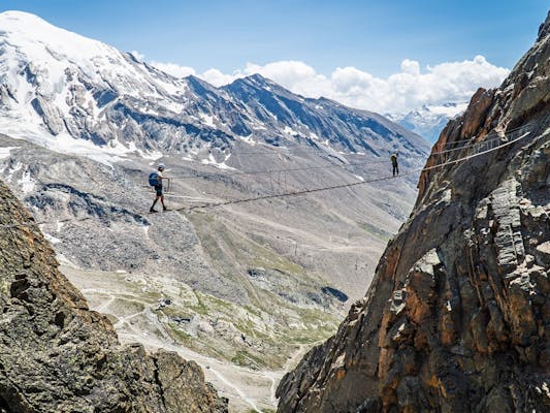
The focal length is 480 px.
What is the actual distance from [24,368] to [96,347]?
12.6 feet

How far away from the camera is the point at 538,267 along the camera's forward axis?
2432cm

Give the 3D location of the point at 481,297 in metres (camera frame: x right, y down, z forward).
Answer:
(11.88, 5.25, 27.33)

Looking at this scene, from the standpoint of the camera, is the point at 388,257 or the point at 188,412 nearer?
the point at 188,412

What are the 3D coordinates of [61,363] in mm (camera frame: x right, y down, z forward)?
(-9956, 7339, 22313)

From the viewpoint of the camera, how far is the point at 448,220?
3281cm

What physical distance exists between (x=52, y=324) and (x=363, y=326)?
2450cm

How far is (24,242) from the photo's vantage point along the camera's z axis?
86.0 ft

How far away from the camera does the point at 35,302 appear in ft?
76.6

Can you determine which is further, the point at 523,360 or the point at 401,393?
the point at 401,393

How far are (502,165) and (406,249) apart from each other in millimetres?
9767

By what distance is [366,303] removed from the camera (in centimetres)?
4325

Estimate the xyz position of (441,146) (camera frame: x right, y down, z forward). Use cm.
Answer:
(1790, -650, 5117)

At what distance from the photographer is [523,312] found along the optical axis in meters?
23.9

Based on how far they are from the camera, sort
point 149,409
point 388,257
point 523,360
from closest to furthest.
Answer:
point 523,360 < point 149,409 < point 388,257

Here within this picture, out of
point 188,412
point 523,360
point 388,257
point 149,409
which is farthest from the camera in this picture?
point 388,257

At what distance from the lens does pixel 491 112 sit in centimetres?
4089

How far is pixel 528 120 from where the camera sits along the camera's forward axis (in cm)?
3261

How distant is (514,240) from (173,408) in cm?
2395

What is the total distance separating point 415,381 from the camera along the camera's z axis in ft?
96.6

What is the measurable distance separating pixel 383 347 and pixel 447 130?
2835cm

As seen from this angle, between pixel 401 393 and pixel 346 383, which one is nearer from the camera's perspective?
pixel 401 393

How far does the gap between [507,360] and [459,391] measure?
3104mm
